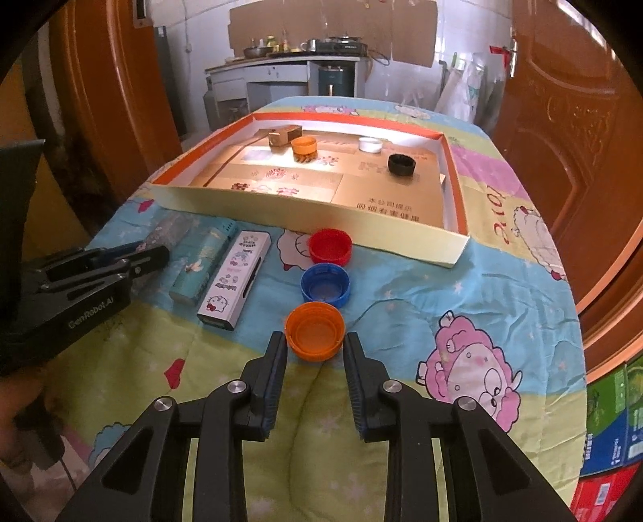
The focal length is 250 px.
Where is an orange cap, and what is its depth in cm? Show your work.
Position in the image: (316, 329)
Opposite edges: (315, 301), (315, 361)
Apparent size = 361 - 301 = 60 px
Actual size: about 3.0 cm
Distance from the camera = focal length * actual size / apparent size = 250 * 3.0 / 60 = 12.5 cm
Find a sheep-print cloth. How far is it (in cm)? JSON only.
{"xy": [487, 329], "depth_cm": 13.7}
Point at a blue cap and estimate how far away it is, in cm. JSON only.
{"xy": [324, 281], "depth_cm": 16.1}
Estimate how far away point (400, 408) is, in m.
0.062
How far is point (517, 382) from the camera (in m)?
0.111
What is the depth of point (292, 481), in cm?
9.1
